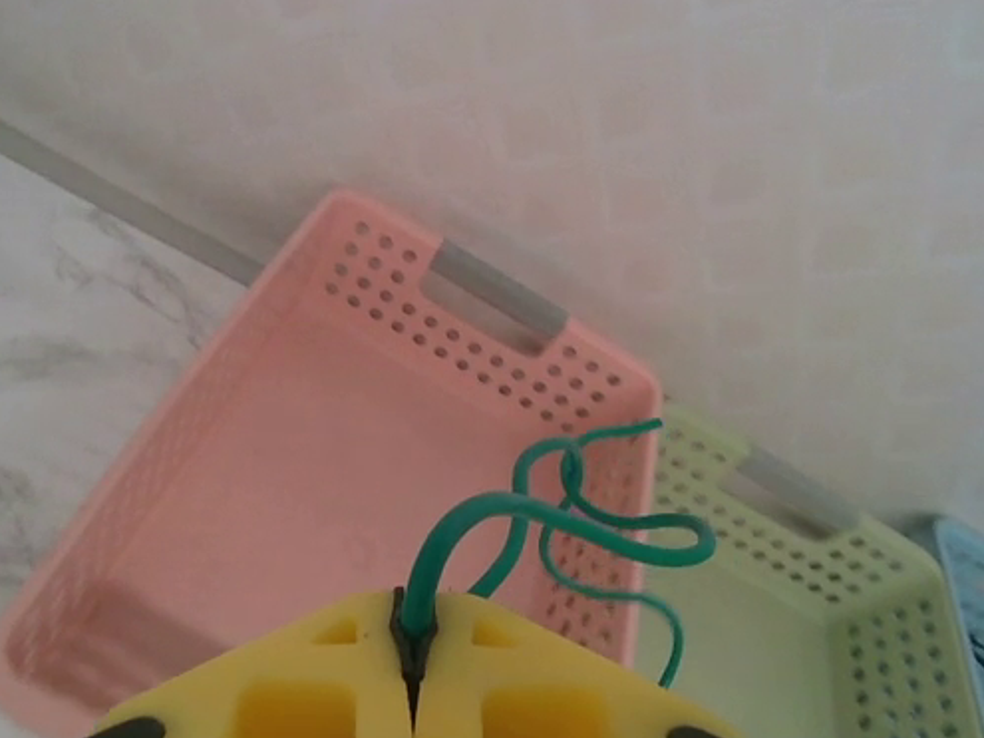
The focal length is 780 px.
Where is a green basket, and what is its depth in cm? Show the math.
Pixel: (823, 651)
Edges: (677, 686), (953, 609)
Size in the image = sqrt((953 - 677)**2 + (686 - 609)**2) = 287 px
Real size ~ 16.4 cm
Distance from the camera = focal length * real size / size in the image = 780 * 16.4 / 287 = 44.6 cm
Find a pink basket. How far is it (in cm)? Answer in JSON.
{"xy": [346, 406], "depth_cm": 43.0}
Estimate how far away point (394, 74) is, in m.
0.38
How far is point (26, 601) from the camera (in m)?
0.24
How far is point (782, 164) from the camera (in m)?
0.35
